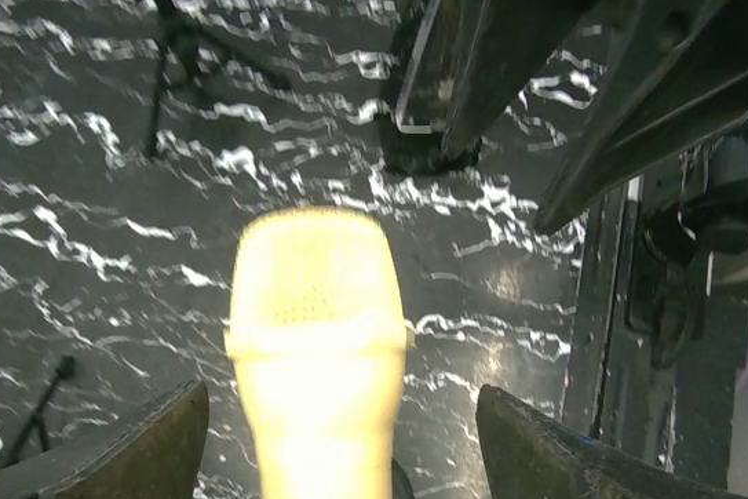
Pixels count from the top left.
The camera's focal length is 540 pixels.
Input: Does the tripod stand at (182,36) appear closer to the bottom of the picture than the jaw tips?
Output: no
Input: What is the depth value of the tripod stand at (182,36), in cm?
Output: 46.0 cm
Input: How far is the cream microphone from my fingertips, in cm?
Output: 3.5 cm
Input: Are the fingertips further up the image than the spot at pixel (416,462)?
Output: yes
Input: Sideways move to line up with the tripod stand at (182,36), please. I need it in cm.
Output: left by 14.2 cm
